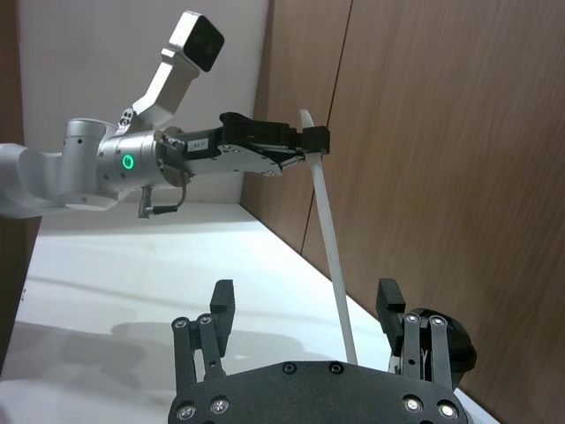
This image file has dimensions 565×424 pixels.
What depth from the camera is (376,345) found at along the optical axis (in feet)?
1.70

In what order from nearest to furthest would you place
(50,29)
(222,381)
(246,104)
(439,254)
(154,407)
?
(222,381) < (154,407) < (439,254) < (50,29) < (246,104)

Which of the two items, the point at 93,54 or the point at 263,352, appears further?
the point at 93,54

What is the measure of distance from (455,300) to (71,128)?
1.663 ft

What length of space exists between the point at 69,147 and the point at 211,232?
505 mm

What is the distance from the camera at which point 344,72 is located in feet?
2.16

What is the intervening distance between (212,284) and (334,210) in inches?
10.82

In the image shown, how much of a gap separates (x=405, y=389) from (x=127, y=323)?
0.46 meters

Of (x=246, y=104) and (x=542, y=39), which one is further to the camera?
(x=246, y=104)

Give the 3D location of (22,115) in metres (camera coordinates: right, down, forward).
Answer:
(-0.609, -0.225, 0.800)

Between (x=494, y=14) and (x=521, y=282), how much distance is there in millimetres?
322

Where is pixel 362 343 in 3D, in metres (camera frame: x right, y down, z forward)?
(0.118, 0.197, 0.520)

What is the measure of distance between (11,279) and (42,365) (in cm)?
60.6

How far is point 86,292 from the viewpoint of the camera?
21.00 inches

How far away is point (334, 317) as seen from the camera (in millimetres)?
573

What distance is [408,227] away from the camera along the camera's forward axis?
1.756 ft

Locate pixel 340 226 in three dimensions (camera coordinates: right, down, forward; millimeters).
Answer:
(110, 28, 679)

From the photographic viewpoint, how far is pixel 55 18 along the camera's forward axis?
0.75 meters

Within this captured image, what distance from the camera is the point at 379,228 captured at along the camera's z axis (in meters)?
0.59

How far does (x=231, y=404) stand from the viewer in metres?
0.10

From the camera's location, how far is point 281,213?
34.57 inches

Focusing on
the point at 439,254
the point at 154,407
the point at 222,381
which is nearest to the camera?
the point at 222,381

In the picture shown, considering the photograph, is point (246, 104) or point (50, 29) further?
point (246, 104)
